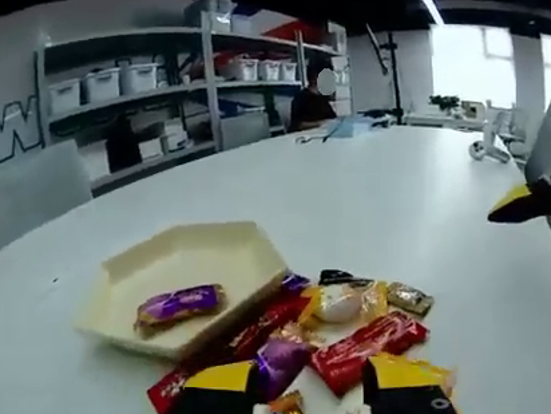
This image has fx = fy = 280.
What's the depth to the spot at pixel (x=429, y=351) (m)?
About 0.151m

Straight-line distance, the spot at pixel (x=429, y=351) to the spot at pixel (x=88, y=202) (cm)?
About 104.1cm

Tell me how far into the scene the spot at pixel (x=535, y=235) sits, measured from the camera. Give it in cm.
About 24.8cm

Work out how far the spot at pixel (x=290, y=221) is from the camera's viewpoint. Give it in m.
About 0.398m

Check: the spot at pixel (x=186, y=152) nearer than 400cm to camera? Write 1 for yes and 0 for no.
1

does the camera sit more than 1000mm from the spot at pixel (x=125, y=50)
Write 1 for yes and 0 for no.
1

